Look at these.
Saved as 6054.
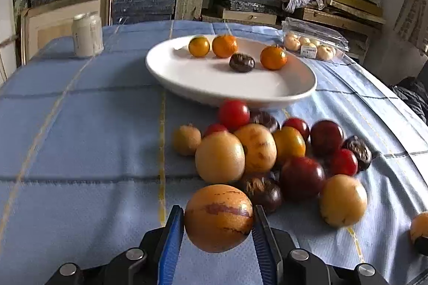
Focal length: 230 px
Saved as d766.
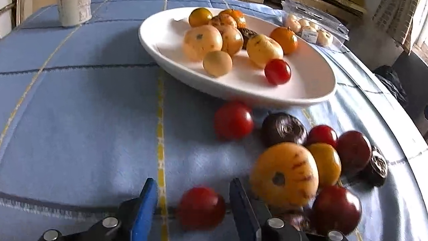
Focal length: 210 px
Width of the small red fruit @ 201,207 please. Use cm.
about 2.8 cm
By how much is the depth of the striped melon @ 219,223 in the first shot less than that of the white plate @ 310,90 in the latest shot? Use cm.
11.4 cm
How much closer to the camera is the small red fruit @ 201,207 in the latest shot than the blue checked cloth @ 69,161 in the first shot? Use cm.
8.7 cm
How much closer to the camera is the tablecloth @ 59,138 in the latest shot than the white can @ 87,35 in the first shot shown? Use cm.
19.9 cm
